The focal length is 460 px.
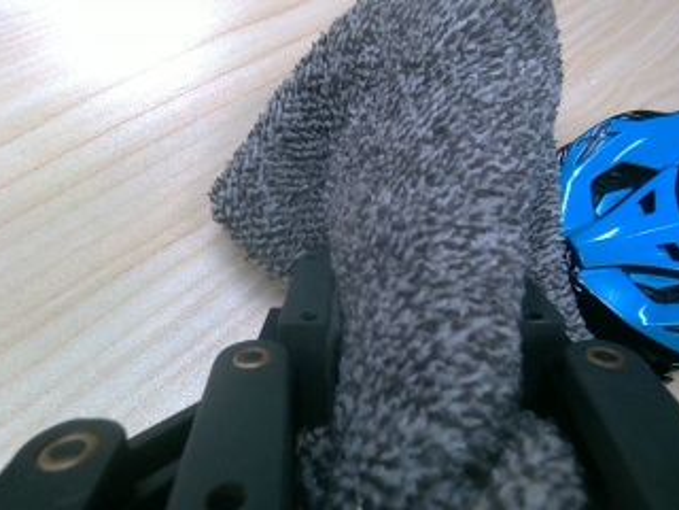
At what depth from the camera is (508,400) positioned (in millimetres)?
60

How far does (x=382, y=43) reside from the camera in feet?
0.274

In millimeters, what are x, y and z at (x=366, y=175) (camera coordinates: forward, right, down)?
(78, 5, -14)

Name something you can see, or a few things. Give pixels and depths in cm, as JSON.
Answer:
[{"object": "grey cloth", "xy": [419, 213], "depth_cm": 6.8}]

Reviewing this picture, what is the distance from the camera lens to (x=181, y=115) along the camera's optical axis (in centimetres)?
13.6

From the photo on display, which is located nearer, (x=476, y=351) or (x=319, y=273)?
(x=476, y=351)

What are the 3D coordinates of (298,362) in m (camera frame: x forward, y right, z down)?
(0.073, -0.006, 0.017)

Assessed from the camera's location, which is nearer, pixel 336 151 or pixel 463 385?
pixel 463 385

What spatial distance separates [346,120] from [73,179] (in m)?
0.080

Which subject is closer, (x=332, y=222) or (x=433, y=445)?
(x=433, y=445)

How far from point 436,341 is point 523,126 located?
0.039 meters

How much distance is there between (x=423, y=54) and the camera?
0.078 metres

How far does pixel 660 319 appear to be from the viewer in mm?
101

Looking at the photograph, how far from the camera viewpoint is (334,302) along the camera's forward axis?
3.15 inches

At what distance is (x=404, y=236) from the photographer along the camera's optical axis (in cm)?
6.8

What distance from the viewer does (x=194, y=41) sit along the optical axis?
0.149m

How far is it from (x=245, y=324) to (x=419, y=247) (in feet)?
0.194

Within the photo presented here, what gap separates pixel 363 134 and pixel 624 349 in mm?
56
